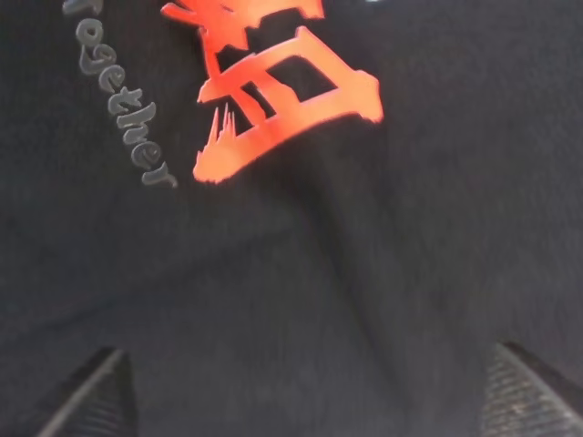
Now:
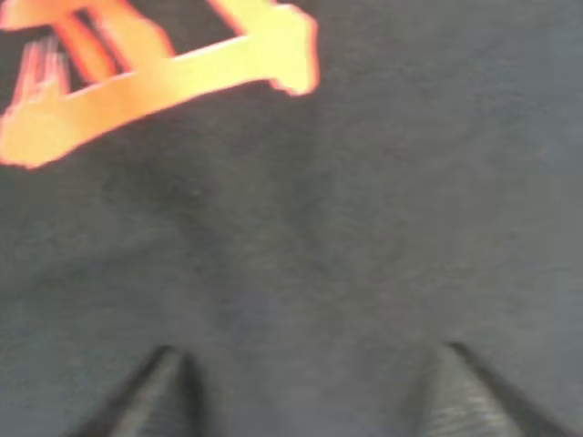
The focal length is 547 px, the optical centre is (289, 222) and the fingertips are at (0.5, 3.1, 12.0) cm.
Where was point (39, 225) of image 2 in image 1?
[220, 219]
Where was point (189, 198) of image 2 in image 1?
[311, 192]
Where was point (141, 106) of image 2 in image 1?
[281, 135]
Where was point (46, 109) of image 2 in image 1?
[224, 146]
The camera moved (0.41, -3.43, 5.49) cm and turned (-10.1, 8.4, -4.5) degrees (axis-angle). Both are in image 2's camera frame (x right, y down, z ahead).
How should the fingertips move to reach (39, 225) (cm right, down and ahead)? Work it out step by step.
In image 1: (220, 219)
Lens distortion: small
Corrected for the turn = (220, 219) rotated by (10.1, -8.4, 4.5) degrees = (139, 111)
Disparity in y = 111 - 225 = -114 px
Pixels from centre = 111 - 222 = -111 px
Depth = (focal length * move down - pixels from centre * move ahead) / disparity = (547 * (-3.43) - (-111) * 5.49) / (-114) = (-1876.21 - (-609.39)) / (-114) = -1266.82 / (-114) = 11.1 cm
Right of the camera = (x - centre x) * depth / focal length = (39 - 289) * 11.1 / 547 = -5.1 cm
Down from the camera = (y - centre y) * depth / focal length = (225 - 222) * 11.1 / 547 = 0.1 cm
From the fingertips = (right, down, depth) - fingertips = (-5.1, 0.1, 11.1) - (0.5, 3.1, 12.0) = (-5.6, -3.0, -0.9) cm
Would the fingertips close on that exact spot? no
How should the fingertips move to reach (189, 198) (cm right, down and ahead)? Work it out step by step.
In image 1: (311, 192)
Lens distortion: small
Corrected for the turn = (311, 192) rotated by (10.1, -8.4, 4.5) degrees = (236, 92)
Disparity in y = 92 - 198 = -106 px
Pixels from centre = 92 - 222 = -130 px
Depth = (focal length * move down - pixels from centre * move ahead) / disparity = (547 * (-3.43) - (-130) * 5.49) / (-106) = (-1876.21 - (-713.7)) / (-106) = -1162.51 / (-106) = 11.0 cm
Right of the camera = (x - centre x) * depth / focal length = (189 - 289) * 11.0 / 547 = -2.0 cm
Down from the camera = (y - centre y) * depth / focal length = (198 - 222) * 11.0 / 547 = -0.5 cm
From the fingertips = (right, down, depth) - fingertips = (-2.0, -0.5, 11.0) - (0.5, 3.1, 12.0) = (-2.5, -3.6, -1.0) cm
Would the fingertips close on that exact spot? no
